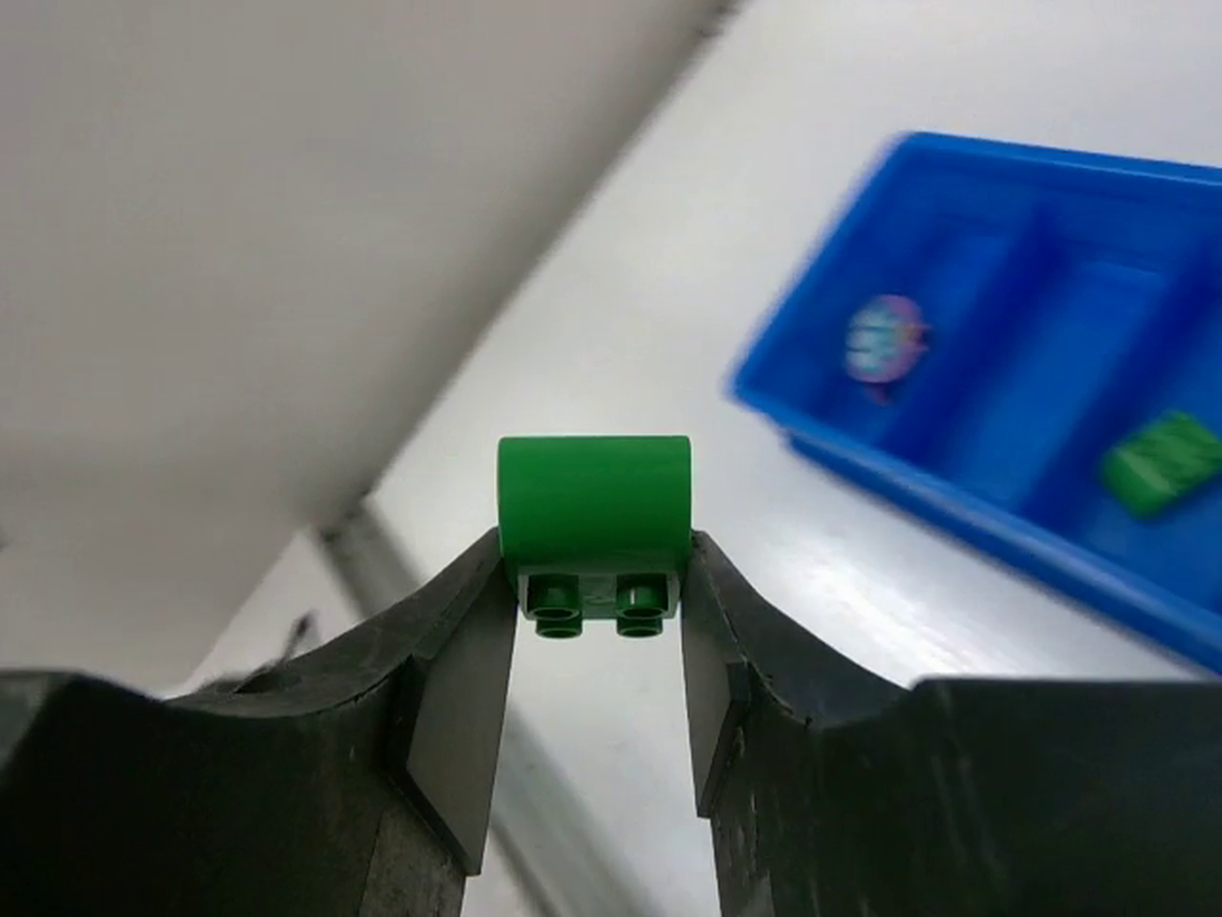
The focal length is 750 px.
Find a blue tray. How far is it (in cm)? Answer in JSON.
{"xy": [1058, 268], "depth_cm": 44.4}
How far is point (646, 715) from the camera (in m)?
0.484
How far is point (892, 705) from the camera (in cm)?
4.0
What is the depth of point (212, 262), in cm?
63.6
